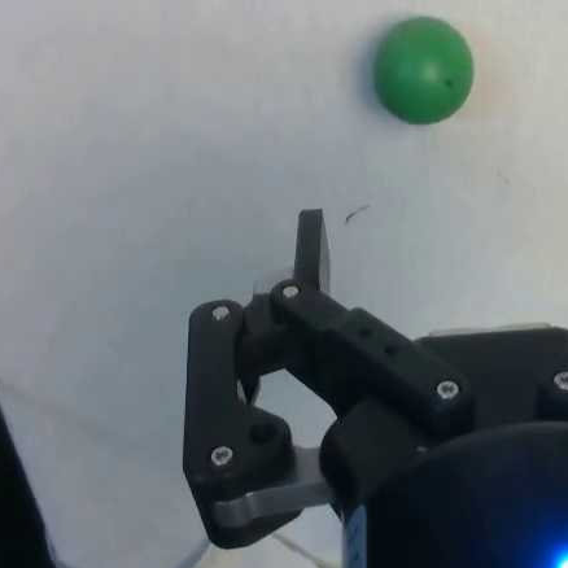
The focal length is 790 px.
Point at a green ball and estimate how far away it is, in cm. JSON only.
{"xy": [422, 68], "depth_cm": 32.7}
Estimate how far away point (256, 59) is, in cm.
36.6
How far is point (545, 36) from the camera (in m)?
0.353
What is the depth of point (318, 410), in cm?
50.9
